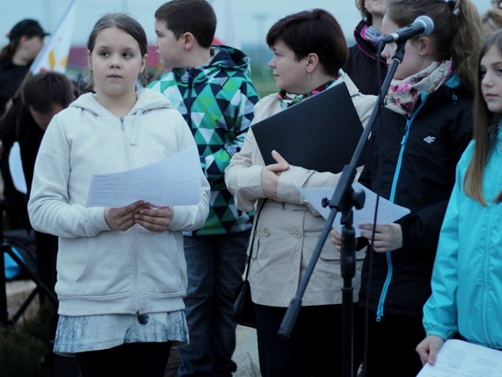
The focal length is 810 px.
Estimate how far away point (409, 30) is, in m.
2.60
